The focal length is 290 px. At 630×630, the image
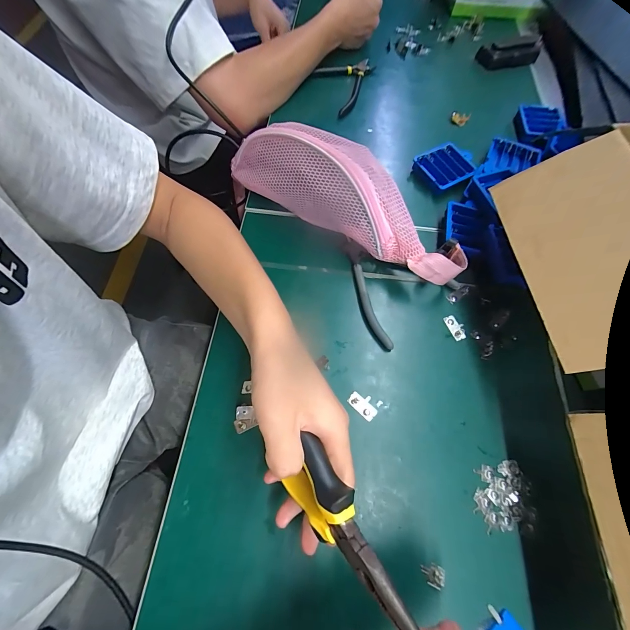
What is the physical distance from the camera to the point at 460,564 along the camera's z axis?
0.245 m

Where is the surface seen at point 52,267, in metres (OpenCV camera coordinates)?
(-0.212, -0.038, 0.238)

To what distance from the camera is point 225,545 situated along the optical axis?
240 millimetres

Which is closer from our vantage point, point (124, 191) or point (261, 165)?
point (124, 191)

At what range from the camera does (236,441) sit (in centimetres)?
27.6

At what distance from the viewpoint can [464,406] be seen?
29.8 centimetres

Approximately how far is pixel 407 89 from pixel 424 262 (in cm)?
37.8

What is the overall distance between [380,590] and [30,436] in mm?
324

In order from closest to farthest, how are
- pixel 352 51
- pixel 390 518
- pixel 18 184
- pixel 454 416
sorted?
pixel 18 184, pixel 390 518, pixel 454 416, pixel 352 51

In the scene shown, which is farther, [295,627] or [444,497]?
[444,497]

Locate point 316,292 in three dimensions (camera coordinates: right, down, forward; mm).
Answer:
(1, -26, 341)

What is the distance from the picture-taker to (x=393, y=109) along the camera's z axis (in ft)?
1.586

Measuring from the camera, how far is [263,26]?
2.043 feet

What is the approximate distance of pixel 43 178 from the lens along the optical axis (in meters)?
0.213

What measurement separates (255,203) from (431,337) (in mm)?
274

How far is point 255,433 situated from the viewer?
0.278 metres

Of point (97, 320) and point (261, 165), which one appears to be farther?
point (261, 165)

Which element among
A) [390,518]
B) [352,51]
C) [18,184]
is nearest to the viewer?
[18,184]

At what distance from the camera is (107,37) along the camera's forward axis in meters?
0.380

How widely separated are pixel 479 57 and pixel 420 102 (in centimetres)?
17.9

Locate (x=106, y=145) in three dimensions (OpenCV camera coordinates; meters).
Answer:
(-0.170, -0.139, 0.241)

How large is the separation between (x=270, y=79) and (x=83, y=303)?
38.3 centimetres

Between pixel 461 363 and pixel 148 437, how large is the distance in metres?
0.420
